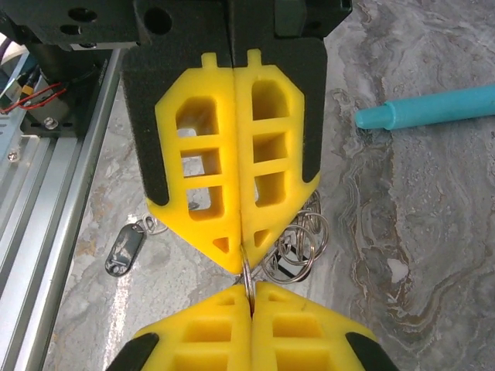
If the robot picked up the aluminium rail at (46, 193), would it need to carry it left or right to reach the black-headed key at (124, 251)? Answer: Right.
Tell me if the aluminium rail at (46, 193) is up or down from the black-headed key at (124, 251) in this photo. Answer: Up.
Quick check: if the gripper pushes 0.1 m straight ahead, do the fingertips go beyond the aluminium rail at (46, 193)? Yes or no? Answer: No.
